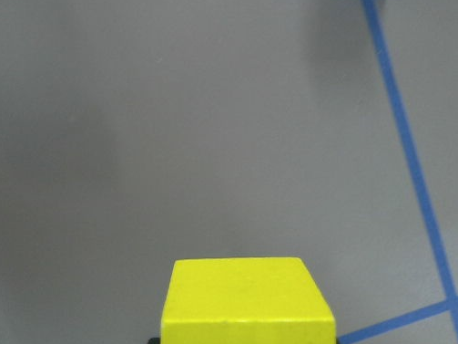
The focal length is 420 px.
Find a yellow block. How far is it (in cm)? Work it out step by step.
Location: (238, 300)
Opposite edges: (166, 301), (325, 301)
Size in the image = 325 − 166 = 159 px
Actual size ≈ 5.3 cm
Distance from the camera = focal length × actual size / size in the image = 420 × 5.3 / 159 = 14.0 cm
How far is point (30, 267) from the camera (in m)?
0.37
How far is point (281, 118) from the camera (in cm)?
35.5
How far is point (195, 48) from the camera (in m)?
0.35
